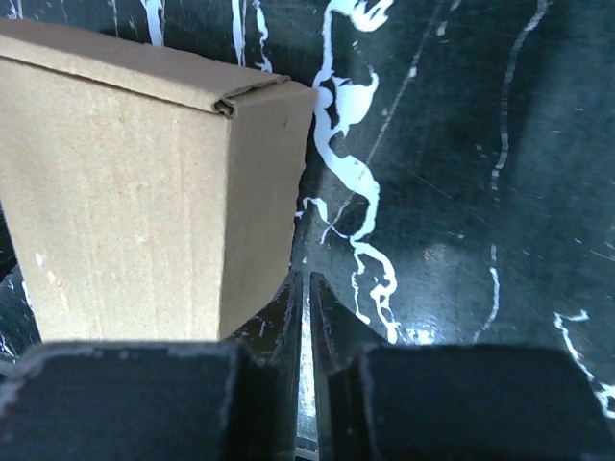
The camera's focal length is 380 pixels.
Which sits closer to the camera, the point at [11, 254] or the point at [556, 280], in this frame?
The point at [556, 280], I think.
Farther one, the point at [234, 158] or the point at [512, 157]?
I'd go with the point at [512, 157].
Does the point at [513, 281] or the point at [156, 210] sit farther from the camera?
The point at [513, 281], by depth.
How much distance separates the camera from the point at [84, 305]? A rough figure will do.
Around 15 cm.
